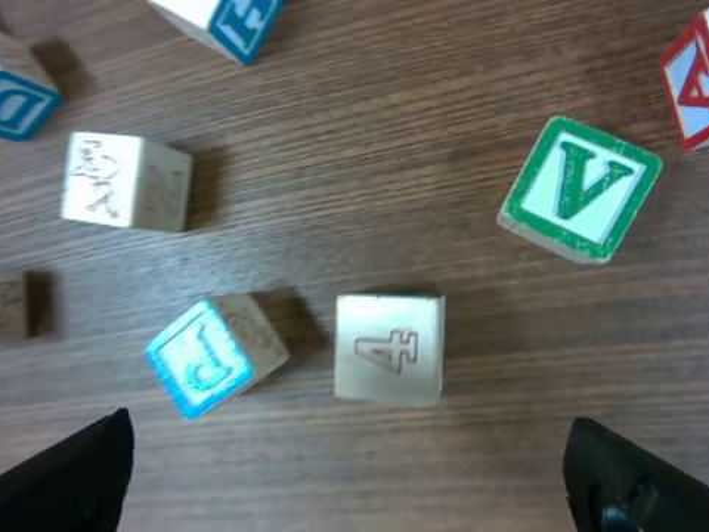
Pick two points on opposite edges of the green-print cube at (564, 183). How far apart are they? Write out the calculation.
Real size: about 3.0 cm
Edge pixels: (525, 164), (633, 218)
Apparent size = sqrt((633 - 525)^2 + (218 - 164)^2) = 121 px
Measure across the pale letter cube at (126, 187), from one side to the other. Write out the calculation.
Real size: about 3.1 cm
Edge pixels: (123, 227), (131, 136)
Apparent size = sqrt((131 - 123)^2 + (227 - 136)^2) = 91 px
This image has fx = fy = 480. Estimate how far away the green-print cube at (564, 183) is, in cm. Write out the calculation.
Depth = focal length * real size / apparent size = 480 * 3.0 / 121 = 11.9 cm
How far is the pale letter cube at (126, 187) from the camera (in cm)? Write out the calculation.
Depth = focal length * real size / apparent size = 480 * 3.1 / 91 = 16.4 cm
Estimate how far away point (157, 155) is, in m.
0.167
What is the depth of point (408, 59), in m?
0.167
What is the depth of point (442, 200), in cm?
16.3
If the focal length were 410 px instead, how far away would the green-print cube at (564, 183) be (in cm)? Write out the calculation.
Depth = focal length * real size / apparent size = 410 * 3.0 / 121 = 10.2 cm
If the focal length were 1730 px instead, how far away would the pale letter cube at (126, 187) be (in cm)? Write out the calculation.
Depth = focal length * real size / apparent size = 1730 * 3.1 / 91 = 58.9 cm
